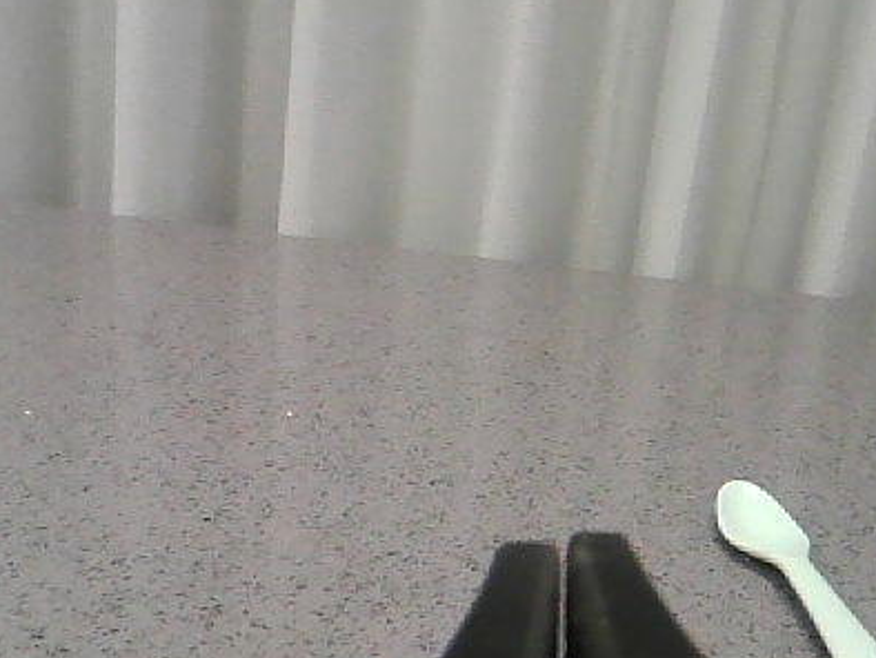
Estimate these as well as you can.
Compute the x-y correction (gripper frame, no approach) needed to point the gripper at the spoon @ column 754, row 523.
Right: 7.9 centimeters; down: 14.9 centimeters
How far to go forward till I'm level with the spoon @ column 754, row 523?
About 25.9 centimeters
